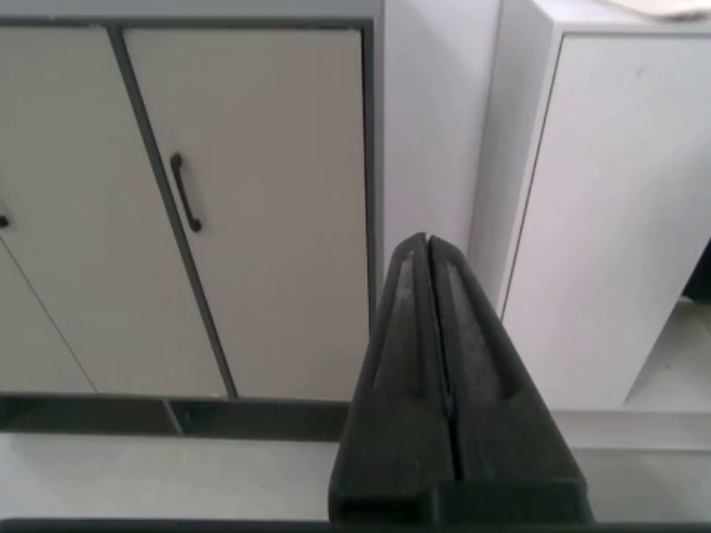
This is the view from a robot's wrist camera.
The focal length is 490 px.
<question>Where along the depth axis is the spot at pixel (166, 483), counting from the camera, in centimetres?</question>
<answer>The spot at pixel (166, 483) sits about 76.3 cm away.</answer>
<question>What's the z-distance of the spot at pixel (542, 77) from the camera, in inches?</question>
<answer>Somewhere near 16.3 in.</answer>
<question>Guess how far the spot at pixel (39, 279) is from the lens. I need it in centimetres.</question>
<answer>It's roughly 60.6 cm from the lens.</answer>
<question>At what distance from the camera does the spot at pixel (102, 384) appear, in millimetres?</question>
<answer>I'd estimate 727 mm.</answer>
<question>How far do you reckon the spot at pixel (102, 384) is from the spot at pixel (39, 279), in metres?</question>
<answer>I'd say 0.200 m.</answer>
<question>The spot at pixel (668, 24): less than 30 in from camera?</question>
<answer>yes</answer>
